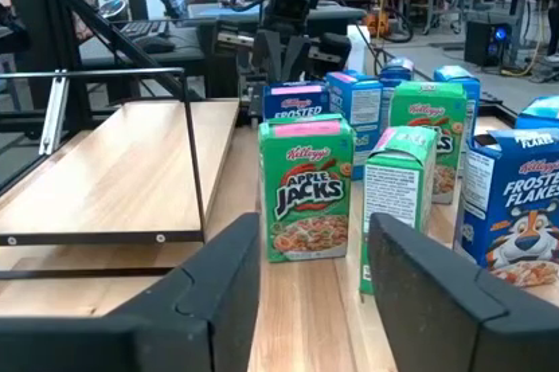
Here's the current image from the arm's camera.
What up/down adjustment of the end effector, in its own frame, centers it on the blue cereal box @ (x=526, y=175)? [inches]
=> The gripper's vertical error to the blue cereal box @ (x=526, y=175), expressed in its own frame, is 2.5 inches down.
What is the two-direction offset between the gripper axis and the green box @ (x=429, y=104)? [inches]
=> The in-plane displacement from the gripper axis to the green box @ (x=429, y=104) amounts to 5.8 inches right and 1.9 inches down.
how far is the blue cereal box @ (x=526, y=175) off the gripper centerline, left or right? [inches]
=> 6.7 inches right or so.
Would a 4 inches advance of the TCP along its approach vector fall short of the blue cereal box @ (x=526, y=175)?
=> yes
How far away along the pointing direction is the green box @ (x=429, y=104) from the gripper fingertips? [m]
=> Estimated 0.343 meters.
